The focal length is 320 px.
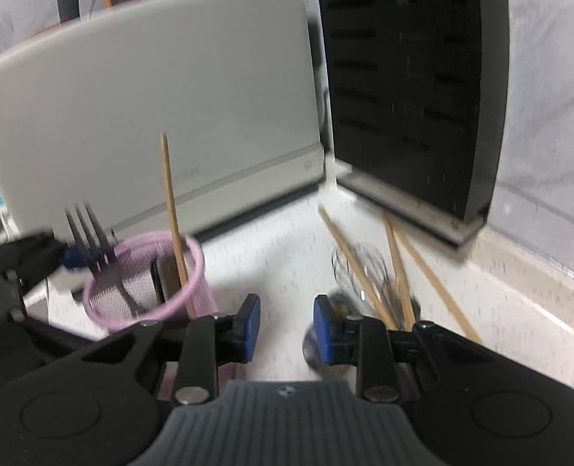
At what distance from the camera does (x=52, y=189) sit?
248 mm

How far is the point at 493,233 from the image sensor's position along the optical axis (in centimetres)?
25.5

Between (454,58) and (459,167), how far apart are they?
0.263 feet

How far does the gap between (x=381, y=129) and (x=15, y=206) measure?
0.356 m

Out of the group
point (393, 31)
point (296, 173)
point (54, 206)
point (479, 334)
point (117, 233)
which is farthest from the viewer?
point (296, 173)

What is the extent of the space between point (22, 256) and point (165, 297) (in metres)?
0.109

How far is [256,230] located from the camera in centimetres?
38.5

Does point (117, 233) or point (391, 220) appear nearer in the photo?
point (117, 233)

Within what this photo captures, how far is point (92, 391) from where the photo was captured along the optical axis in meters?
0.052

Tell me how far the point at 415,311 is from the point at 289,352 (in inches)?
4.30

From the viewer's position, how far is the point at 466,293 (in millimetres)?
259

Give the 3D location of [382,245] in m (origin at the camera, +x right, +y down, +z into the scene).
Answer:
(0.101, 0.013, 0.331)

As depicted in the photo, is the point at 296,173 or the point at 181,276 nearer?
the point at 181,276

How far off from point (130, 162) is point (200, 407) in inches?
11.44

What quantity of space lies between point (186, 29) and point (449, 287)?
13.74 inches

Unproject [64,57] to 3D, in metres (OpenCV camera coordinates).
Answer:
(-0.198, -0.153, 0.203)

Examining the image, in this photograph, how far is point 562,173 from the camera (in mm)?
176

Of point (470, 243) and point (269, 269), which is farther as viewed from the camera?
point (269, 269)

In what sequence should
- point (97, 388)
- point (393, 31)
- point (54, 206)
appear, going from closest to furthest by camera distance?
point (97, 388) → point (393, 31) → point (54, 206)

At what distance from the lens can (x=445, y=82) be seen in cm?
18.7

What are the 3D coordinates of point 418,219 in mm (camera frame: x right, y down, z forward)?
(117, -12, 271)

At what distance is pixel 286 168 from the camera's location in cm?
39.8

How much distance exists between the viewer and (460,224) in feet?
0.838
